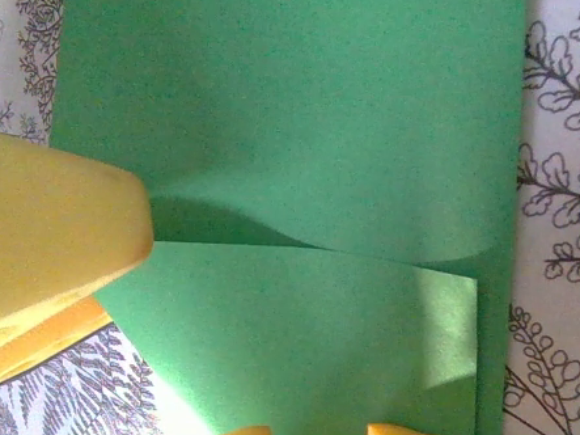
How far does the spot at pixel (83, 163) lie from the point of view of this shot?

81 mm

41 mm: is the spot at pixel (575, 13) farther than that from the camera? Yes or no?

yes

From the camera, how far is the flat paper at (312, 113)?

87 mm

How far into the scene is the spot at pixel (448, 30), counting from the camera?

71 mm

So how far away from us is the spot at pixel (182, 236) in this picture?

110 mm

